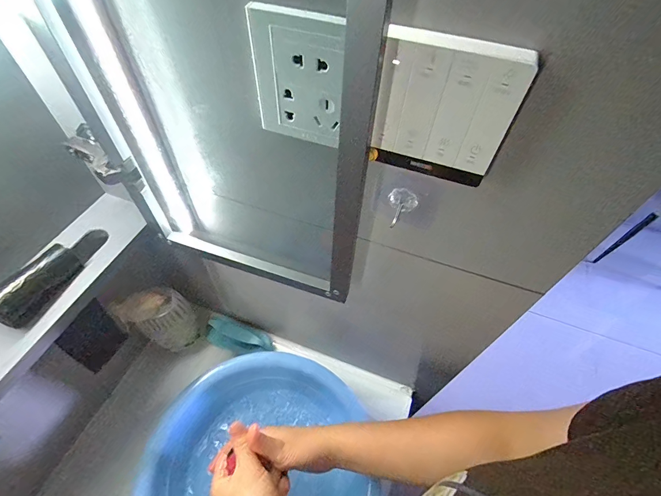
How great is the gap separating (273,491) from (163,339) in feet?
1.185

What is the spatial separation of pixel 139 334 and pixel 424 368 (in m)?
0.499

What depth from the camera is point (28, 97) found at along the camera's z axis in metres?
0.339

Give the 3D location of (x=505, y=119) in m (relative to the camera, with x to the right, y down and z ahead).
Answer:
(0.103, -0.076, 0.203)

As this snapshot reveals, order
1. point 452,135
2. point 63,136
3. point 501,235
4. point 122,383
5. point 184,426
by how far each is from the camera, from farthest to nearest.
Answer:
point 122,383
point 184,426
point 63,136
point 501,235
point 452,135

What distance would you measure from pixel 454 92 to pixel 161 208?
33.8 centimetres

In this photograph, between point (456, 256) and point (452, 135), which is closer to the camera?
point (452, 135)

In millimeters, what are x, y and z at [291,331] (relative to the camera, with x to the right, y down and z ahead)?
(-74, 161, 664)

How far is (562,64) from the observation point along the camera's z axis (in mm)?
161

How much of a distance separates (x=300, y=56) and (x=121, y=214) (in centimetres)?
32.9

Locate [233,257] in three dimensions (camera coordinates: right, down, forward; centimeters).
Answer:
(-11.6, 1.1, 41.3)

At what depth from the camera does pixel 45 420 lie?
1.695ft

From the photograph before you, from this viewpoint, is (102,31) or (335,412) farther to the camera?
(335,412)

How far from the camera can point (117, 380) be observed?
0.622m

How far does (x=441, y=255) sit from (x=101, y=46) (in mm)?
337

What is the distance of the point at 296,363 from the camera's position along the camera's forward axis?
1.836ft

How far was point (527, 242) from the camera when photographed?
286 millimetres

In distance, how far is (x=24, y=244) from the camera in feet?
1.257

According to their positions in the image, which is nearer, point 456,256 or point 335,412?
point 456,256

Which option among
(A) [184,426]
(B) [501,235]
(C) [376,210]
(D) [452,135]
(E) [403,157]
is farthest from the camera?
(A) [184,426]

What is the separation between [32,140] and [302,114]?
306 mm

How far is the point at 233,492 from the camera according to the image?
0.361m

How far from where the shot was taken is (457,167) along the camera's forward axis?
0.238m
